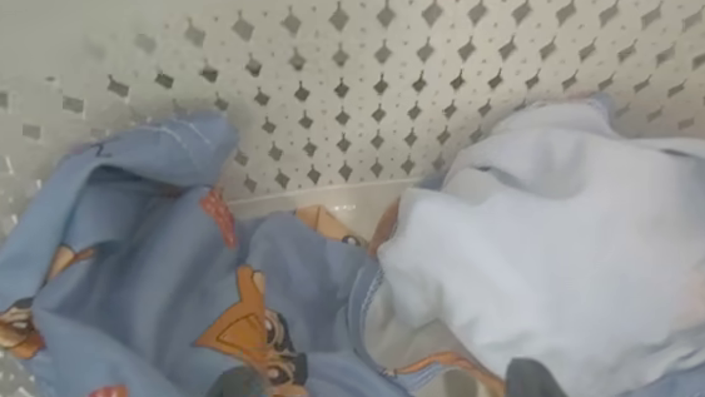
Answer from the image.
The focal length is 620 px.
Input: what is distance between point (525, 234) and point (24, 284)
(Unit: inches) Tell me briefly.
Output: Between point (525, 234) and point (24, 284), the distance is 5 in.
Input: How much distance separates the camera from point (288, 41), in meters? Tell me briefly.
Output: Point (288, 41) lies at roughly 0.17 m from the camera.
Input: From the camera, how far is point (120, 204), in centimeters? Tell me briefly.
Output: The camera sees point (120, 204) at a depth of 17 cm.
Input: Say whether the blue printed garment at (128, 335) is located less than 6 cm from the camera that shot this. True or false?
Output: false
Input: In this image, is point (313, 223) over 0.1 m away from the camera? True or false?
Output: true
